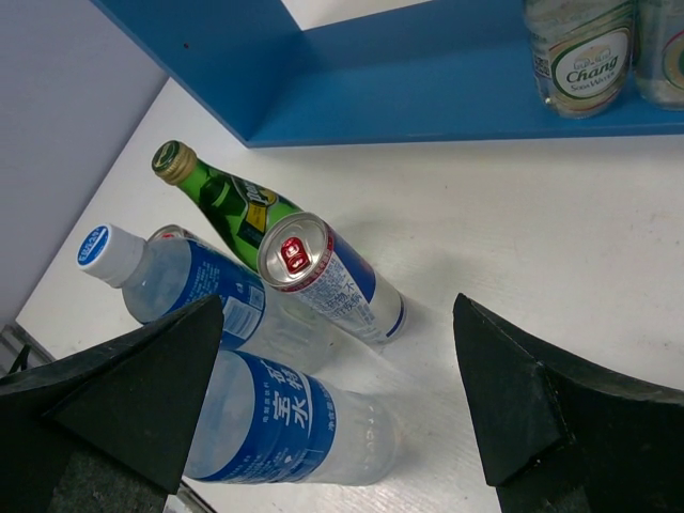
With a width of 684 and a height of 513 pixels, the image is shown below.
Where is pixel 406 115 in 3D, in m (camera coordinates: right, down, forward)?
(0.059, -0.144, 0.436)

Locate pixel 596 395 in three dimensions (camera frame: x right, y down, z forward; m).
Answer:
(0.037, 0.021, 0.062)

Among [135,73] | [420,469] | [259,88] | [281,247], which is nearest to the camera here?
[281,247]

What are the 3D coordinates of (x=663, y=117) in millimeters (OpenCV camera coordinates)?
(231, -101, 306)

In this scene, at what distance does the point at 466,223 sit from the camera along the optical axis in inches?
14.18

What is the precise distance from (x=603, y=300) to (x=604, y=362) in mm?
42

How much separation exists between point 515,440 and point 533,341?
0.023 metres

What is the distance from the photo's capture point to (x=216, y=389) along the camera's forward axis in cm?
18.2

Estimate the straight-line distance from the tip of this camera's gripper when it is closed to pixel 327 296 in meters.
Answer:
0.116

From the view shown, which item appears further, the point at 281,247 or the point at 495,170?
the point at 495,170

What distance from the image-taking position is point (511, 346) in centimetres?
9.5

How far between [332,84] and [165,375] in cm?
47.7

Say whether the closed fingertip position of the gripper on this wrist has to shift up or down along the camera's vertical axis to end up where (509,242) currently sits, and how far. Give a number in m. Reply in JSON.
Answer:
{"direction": "up", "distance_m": 0.028}

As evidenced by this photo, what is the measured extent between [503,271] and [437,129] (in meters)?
0.161

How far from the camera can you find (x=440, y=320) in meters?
0.335

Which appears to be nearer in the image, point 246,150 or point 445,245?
point 445,245

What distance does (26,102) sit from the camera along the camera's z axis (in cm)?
64.2

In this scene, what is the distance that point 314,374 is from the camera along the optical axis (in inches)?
14.50

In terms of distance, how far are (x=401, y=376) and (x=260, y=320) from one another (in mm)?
120

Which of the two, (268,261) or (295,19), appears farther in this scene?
(295,19)

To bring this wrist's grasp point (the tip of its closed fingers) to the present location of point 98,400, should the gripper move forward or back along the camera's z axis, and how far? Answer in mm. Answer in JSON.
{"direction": "back", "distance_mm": 71}

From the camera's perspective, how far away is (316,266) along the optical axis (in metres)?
0.245

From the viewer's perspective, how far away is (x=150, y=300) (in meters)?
0.246

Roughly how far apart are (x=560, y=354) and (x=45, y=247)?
2.718 ft

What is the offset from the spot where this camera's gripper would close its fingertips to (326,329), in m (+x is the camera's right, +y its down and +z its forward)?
(-0.016, 0.049, 0.228)

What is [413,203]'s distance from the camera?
1.298 ft

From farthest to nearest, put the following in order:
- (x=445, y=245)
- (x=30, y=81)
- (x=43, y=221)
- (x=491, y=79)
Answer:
(x=43, y=221) → (x=30, y=81) → (x=491, y=79) → (x=445, y=245)
